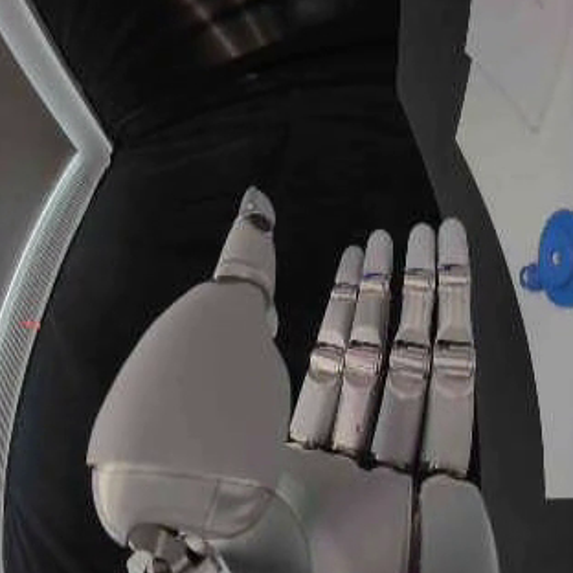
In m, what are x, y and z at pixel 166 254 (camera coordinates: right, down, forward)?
(-0.488, -0.110, 0.950)

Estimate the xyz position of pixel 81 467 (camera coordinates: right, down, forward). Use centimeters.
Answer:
(-83.9, 58.4, 70.4)

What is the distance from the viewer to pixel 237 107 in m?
1.215

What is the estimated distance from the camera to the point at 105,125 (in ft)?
4.471

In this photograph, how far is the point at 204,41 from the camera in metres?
0.989

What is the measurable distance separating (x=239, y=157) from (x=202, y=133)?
13.97 inches

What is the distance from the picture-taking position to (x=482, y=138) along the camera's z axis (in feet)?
0.764

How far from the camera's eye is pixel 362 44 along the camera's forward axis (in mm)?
927

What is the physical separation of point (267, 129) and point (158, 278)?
0.707m

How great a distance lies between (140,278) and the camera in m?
0.943

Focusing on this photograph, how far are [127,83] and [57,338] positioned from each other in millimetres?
1239

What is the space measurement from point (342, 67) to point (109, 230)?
4.492 ft

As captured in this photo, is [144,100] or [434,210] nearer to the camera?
[434,210]

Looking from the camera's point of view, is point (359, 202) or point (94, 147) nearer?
point (359, 202)

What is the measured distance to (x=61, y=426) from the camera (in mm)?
788

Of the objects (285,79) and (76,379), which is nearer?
(76,379)

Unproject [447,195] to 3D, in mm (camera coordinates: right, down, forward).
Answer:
(272, -126, 367)

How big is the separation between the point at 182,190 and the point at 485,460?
49.01 inches

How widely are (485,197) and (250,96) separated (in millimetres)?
1277

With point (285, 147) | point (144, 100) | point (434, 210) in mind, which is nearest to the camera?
point (434, 210)

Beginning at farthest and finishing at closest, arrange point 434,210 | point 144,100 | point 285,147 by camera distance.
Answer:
point 144,100, point 285,147, point 434,210

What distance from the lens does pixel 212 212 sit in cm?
96.4

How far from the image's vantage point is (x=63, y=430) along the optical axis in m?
0.779
